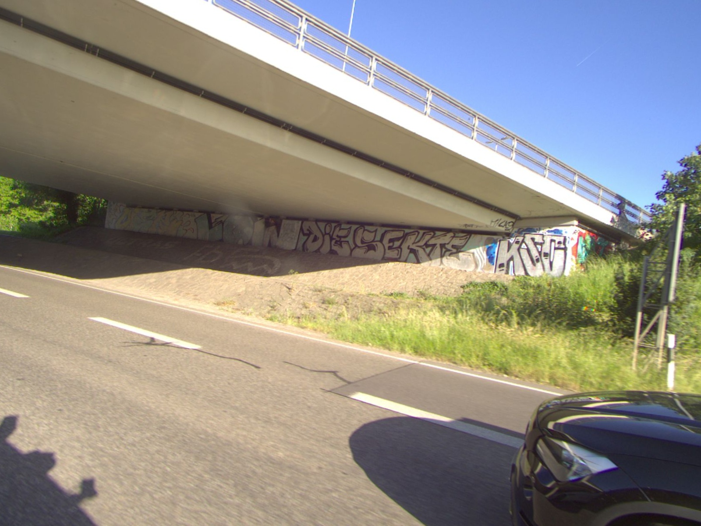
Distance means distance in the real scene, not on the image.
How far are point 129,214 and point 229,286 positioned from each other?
2084 centimetres

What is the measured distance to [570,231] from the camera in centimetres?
1893

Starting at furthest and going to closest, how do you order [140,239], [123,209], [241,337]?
1. [123,209]
2. [140,239]
3. [241,337]

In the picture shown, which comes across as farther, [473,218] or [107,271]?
[107,271]

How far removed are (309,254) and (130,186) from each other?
35.2 feet

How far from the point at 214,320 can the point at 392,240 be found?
1363cm

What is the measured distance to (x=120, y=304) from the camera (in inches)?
444

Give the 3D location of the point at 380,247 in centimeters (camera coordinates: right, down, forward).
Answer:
(160, -77, 2316)

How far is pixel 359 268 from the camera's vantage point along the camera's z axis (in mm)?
21524

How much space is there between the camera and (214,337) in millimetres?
8270

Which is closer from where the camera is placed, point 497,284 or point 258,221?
point 497,284

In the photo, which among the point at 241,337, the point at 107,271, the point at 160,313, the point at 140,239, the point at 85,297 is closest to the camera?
the point at 241,337

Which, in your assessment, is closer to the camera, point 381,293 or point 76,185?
point 381,293

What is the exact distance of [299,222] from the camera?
25970 millimetres

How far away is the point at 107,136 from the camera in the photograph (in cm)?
1445

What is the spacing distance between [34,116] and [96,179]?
11193 mm

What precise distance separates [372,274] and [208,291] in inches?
298

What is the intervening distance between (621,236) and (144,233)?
102 feet

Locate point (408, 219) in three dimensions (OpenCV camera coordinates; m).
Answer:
(2.80, -1.98, 20.84)

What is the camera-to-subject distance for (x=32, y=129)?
1517 cm

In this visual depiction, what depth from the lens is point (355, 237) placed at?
78.6 ft

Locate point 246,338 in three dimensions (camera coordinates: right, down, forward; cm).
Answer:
(-208, 146, 855)

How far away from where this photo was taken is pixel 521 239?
19.9m
